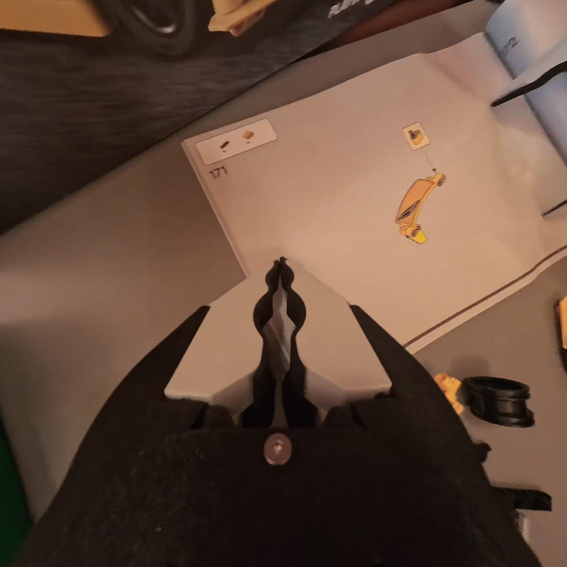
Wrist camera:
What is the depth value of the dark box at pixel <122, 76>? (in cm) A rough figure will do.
11 centimetres
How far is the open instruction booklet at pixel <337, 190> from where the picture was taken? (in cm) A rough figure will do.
17 centimetres
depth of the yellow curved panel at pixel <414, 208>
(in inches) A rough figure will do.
7 inches
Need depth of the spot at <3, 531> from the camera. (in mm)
113 millimetres
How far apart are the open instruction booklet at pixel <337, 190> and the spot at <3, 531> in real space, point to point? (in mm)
257 millimetres
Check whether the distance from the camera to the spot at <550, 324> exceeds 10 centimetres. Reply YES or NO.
YES
